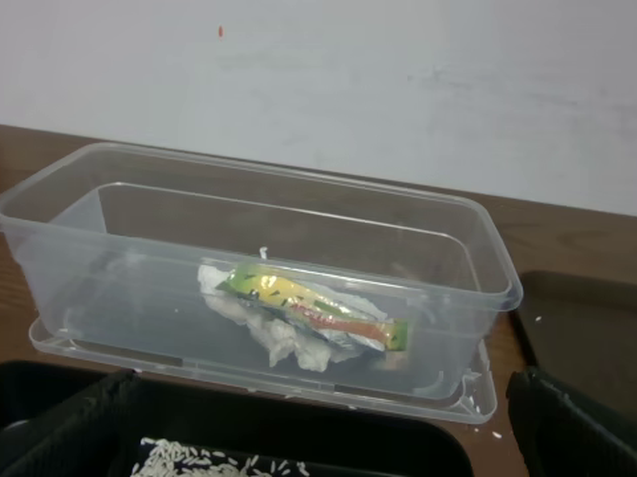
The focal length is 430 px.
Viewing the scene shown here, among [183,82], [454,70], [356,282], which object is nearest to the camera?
[356,282]

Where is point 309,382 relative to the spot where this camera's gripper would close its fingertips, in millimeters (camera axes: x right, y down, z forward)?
(-7, 65, 200)

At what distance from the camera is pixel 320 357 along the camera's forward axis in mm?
286

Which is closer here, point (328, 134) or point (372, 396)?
point (372, 396)

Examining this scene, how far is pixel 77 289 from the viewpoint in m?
0.28

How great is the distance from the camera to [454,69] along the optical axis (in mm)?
536

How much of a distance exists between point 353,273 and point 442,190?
40.9cm

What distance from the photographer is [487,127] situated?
22.35 inches

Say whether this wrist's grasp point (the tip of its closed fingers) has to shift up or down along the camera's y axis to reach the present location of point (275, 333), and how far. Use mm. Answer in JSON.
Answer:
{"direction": "down", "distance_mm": 29}

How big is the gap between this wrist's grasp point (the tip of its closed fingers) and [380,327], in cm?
18.6

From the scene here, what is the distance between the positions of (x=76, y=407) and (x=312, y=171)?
0.57 meters

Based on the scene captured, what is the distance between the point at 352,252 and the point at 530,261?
0.22 metres

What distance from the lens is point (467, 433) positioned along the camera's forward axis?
0.917 feet

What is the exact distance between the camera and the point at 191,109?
602 millimetres

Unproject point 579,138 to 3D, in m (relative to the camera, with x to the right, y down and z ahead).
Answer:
(0.345, -0.132, 0.560)

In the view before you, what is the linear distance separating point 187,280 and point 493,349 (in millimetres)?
250

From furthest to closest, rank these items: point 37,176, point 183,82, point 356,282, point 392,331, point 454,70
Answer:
point 183,82 → point 454,70 → point 37,176 → point 392,331 → point 356,282

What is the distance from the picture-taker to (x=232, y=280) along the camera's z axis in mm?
255

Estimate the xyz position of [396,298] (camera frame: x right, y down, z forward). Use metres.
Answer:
(0.045, 0.035, 0.247)

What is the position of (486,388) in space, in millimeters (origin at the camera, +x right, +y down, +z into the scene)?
(121, 108, 306)

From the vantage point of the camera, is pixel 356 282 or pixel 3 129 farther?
pixel 3 129

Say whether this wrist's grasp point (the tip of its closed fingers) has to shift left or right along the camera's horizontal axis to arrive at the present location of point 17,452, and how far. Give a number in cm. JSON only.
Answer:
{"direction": "left", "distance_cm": 4.1}

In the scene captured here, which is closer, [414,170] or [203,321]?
[203,321]

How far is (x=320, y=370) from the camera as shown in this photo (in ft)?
0.95

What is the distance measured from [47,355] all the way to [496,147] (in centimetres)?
55.3

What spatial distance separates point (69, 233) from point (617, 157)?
63.9cm

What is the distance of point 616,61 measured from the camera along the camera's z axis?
510 millimetres
